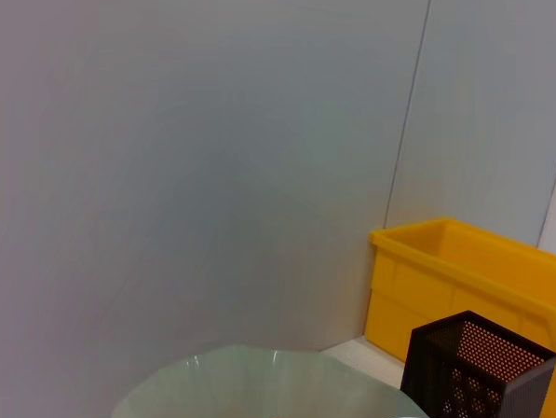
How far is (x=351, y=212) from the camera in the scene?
20.84 inches

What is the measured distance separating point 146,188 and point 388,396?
0.734 ft

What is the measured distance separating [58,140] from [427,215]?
423 mm

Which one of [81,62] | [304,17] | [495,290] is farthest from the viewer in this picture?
[495,290]

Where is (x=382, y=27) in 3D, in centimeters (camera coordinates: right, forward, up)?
(8.7, 47.8, 15.2)

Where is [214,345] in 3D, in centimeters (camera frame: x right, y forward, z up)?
(-5.1, 45.8, -11.0)

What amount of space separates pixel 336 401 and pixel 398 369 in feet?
0.47

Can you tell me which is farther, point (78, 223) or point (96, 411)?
point (96, 411)

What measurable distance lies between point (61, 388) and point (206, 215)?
14.9cm

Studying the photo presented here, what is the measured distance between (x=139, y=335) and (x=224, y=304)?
3.00 inches

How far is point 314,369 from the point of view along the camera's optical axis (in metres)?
0.44

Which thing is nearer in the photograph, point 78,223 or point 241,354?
point 78,223

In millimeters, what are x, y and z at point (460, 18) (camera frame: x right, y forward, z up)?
(175, 552, 183)

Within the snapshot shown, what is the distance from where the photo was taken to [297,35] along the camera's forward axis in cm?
41.7

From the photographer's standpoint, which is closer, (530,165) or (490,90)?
(490,90)

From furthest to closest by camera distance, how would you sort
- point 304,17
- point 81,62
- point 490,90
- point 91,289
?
point 490,90, point 304,17, point 91,289, point 81,62

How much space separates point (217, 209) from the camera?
416 mm

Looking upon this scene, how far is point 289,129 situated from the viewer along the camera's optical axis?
1.444ft

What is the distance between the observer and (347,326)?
1.916ft

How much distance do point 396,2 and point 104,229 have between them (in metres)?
0.30

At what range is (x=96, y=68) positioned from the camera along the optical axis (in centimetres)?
32.2

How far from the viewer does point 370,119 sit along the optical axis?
50.6 cm

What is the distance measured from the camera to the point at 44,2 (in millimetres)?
293
